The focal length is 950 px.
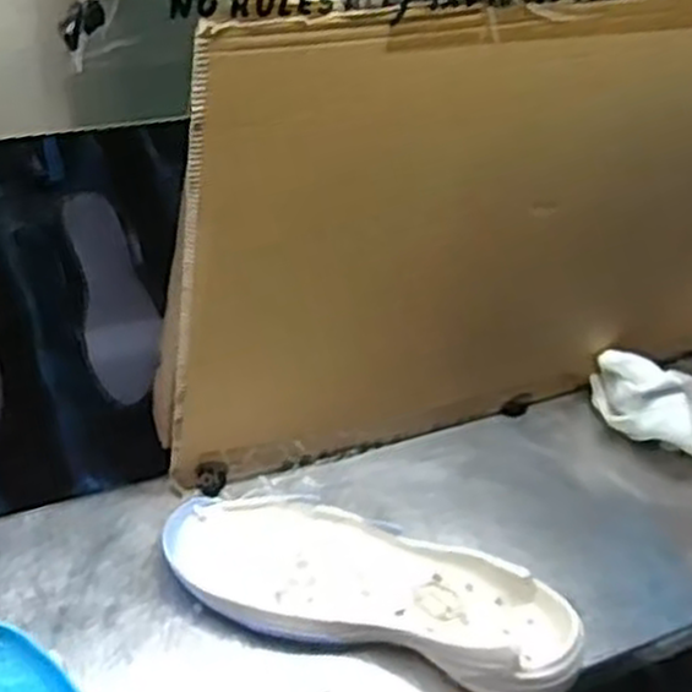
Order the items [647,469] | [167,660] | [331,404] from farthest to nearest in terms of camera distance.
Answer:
[647,469] → [331,404] → [167,660]

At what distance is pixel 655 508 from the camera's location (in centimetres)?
84.7

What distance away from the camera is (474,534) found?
76.7 cm

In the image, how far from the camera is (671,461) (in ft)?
2.882

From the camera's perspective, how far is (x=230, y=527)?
69.7 centimetres

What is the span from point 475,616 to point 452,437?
18.1cm

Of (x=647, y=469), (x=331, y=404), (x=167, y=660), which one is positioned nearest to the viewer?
(x=167, y=660)

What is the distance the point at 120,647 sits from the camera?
0.638 metres

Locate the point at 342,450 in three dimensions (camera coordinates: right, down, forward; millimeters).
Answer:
(-6, 82, 792)

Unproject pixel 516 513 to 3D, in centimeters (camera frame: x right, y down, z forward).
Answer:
(13.2, 13.1, 79.8)

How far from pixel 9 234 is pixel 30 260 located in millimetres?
56

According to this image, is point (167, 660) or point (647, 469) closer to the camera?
point (167, 660)

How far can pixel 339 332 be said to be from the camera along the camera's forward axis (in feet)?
2.434

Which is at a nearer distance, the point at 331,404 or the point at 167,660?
the point at 167,660

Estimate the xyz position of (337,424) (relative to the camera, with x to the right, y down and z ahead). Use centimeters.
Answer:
(-1.0, 6.0, 77.5)

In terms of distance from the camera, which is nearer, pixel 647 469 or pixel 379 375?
pixel 379 375

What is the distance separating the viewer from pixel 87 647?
629 millimetres

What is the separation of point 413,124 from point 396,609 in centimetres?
33.7

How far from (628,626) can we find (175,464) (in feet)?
1.157

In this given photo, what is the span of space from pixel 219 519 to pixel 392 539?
0.126m

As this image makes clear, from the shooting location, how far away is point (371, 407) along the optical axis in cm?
78.2

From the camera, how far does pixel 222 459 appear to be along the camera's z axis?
0.719m

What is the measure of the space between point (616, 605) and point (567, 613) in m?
0.095
